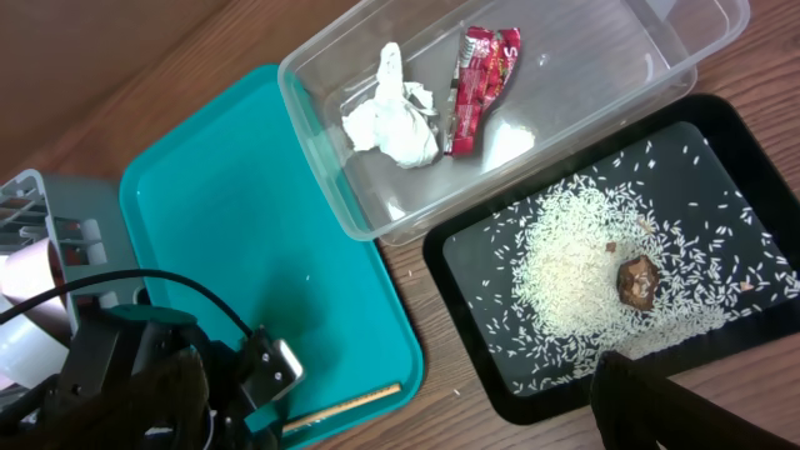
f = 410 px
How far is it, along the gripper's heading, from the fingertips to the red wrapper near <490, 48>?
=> approximately 34.2 cm
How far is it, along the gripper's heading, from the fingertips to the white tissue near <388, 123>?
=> approximately 32.4 cm
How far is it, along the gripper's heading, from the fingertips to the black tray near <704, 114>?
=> approximately 27.0 cm
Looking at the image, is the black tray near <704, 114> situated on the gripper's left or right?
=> right
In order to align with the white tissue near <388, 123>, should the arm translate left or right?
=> left
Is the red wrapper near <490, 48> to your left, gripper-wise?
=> no
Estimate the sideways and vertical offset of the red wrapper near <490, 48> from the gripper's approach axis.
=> 8.5 cm to the right / 6.3 cm up
